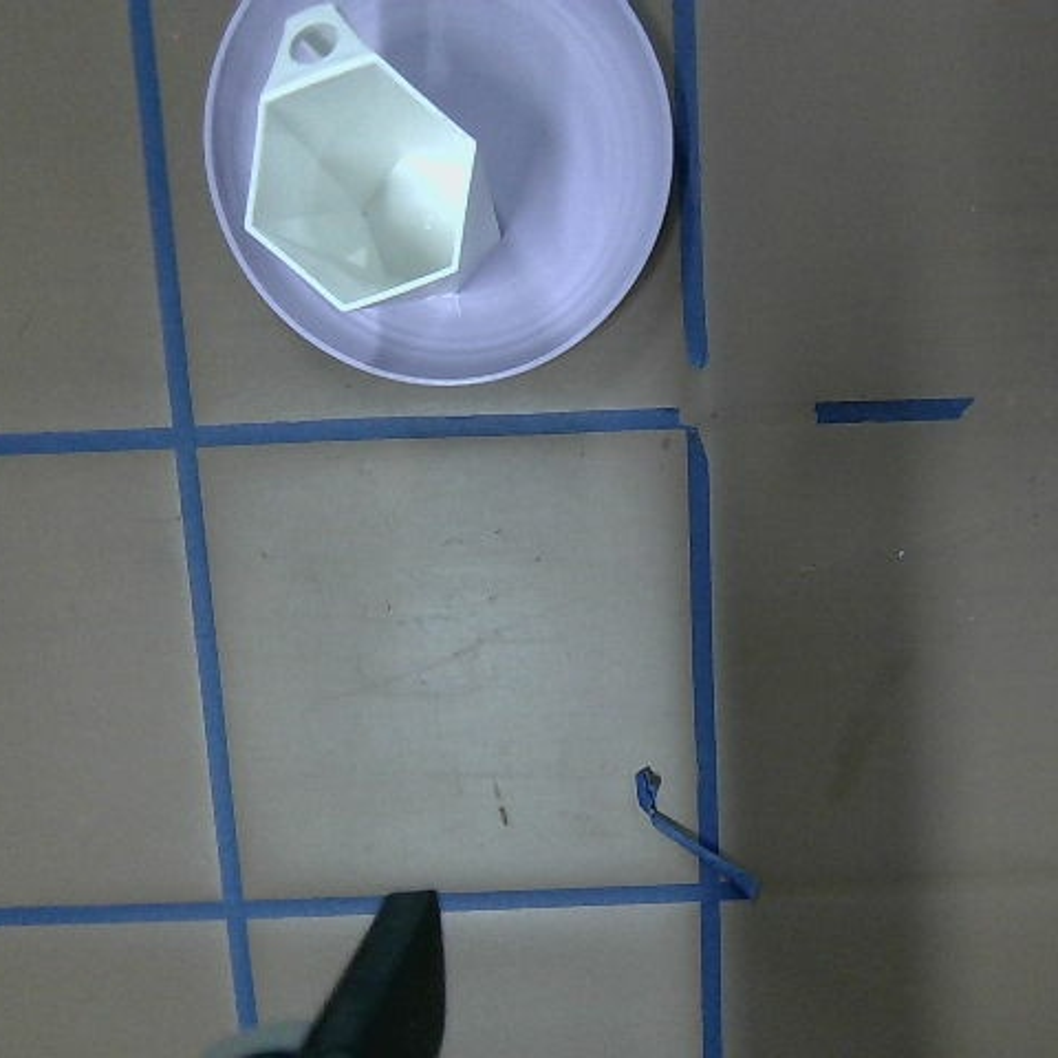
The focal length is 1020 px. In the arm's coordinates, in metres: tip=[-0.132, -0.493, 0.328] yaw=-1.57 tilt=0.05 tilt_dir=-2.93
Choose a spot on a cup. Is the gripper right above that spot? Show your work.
Cup: at (366, 190)
Spot straight below the gripper: (699, 546)
Gap right in the image ≈ -0.147 m
Gap up in the image ≈ 0.163 m
Image right, in the arm's axes = (cos(yaw), sin(yaw)) = (cos(-1.57), sin(-1.57)) = (0.001, -1.000)
Image up, in the arm's axes = (-sin(yaw), cos(yaw)) = (1.000, 0.001)
Move = gap right · image right + gap up · image up = -0.147 · (0.001, -1.000) + 0.163 · (1.000, 0.001) = (0.163, 0.147) m
Goal = tip + move = (-0.132, -0.493) + (0.163, 0.147) = (0.031, -0.346) m
Distance to move = √(0.163² + 0.147²) = 0.219 m
Lined up (within 0.02 m)? 0.219 ≥ 0.02, so no
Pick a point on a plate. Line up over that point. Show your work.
Plate: at (567, 245)
Spot straight below the gripper: (699, 546)
Gap right in the image ≈ -0.059 m
Gap up in the image ≈ 0.139 m
Image right, in the arm's axes = (cos(yaw), sin(yaw)) = (cos(-1.57), sin(-1.57)) = (0.001, -1.000)
Image up, in the arm's axes = (-sin(yaw), cos(yaw)) = (1.000, 0.001)
Move = gap right · image right + gap up · image up = -0.059 · (0.001, -1.000) + 0.139 · (1.000, 0.001) = (0.139, 0.059) m
Goal = tip + move = (-0.132, -0.493) + (0.139, 0.059) = (0.007, -0.434) m
Distance to move = √(0.139² + 0.059²) = 0.151 m
Already lined up (within 0.02 m)? 0.151 ≥ 0.02, so no
